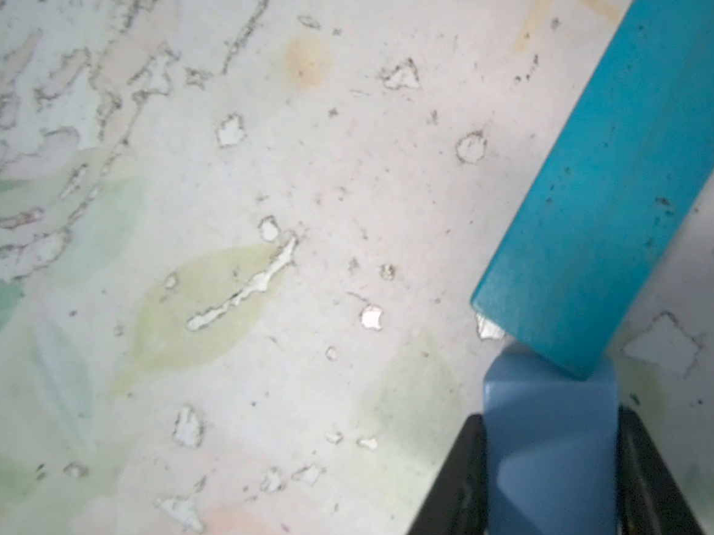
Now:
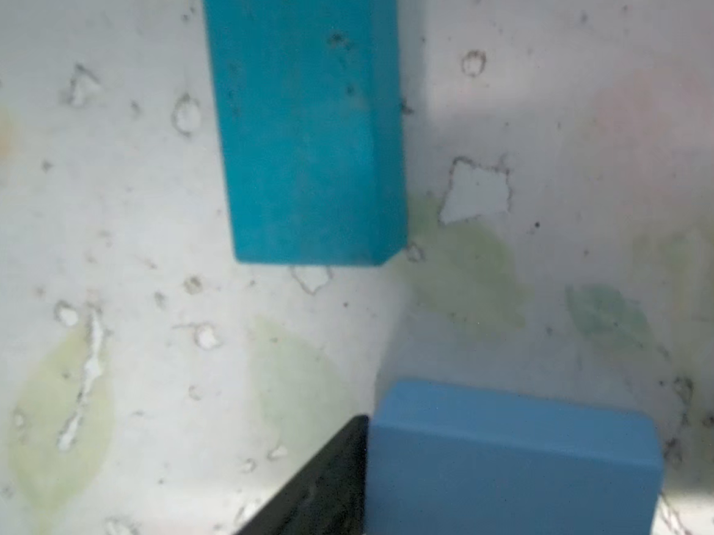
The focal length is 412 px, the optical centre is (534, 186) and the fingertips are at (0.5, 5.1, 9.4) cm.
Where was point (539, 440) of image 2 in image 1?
out of view
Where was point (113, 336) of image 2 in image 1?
[295, 268]
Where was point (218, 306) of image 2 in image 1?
[397, 300]
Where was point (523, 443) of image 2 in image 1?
out of view
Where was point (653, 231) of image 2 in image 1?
out of view
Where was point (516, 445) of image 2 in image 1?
out of view
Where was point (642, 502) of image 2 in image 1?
out of view
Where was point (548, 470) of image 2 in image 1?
out of view
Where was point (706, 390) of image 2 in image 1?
out of view
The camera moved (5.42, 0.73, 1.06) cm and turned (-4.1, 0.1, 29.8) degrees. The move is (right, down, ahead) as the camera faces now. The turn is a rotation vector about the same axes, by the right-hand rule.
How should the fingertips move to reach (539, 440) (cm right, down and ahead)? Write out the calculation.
Same point in image 1: out of view, so can't triangulate
Estimated depth ≈ 8.2 cm
Right of the camera ≈ 0.1 cm
Down from the camera ≈ 4.7 cm
From the fingertips = (right, down, depth) - fingertips = (0.1, 4.7, 8.2) - (0.5, 5.1, 9.4) = (-0.4, -0.4, -1.2) cm
Between the fingers? yes
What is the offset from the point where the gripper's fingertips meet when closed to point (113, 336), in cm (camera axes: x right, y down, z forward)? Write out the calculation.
Same point in image 1: (295, 268)
Lens distortion: small
Without the rotation = (295, 268) rotated by (4.1, -0.1, -29.8) degrees = (363, 344)
Parallax in x = 363 - 113 = 250 px
Pixels from centre = 363 - 534 = -171 px
Depth = (focal length × move right - pixels from centre × move ahead) / parallax = (412 × 5.42 - (-171) × 1.06) / 250 = (2233.04 - (-181.26)) / 250 = 2414.3 / 250 = 9.7 cm
Right of the camera ≈ -10.0 cm
Down from the camera ≈ 3.3 cm
From the fingertips = (right, down, depth) - fingertips = (-10.0, 3.3, 9.7) - (0.5, 5.1, 9.4) = (-10.5, -1.8, 0.3) cm
Between the fingers? no
